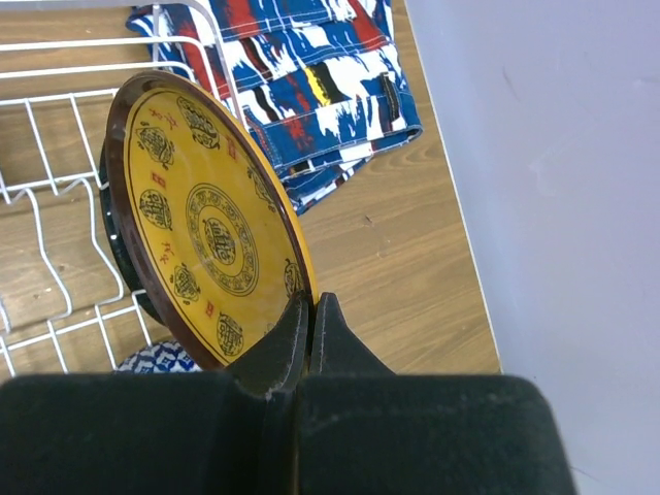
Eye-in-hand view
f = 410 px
Using depth, how far is the surface at [573, 18] from the surface at [645, 96], in centimeters? Digits only. -> 9.6
Using depth, how far is the surface at [111, 480] from the surface at [47, 204], in centimeters? Digits only. -> 36.0
Using depth, how far is the surface at [585, 260] from the surface at [98, 189], in centimeters? Digits only. -> 46.9
What is the depth value of the surface at [645, 96], in centimeters? Digits only. -> 33.2
Distance of the surface at [585, 260] from the lens, in centimeters? Digits only. -> 41.8
What's the depth to the surface at [47, 204], in centimeters? Digits only. -> 31.7
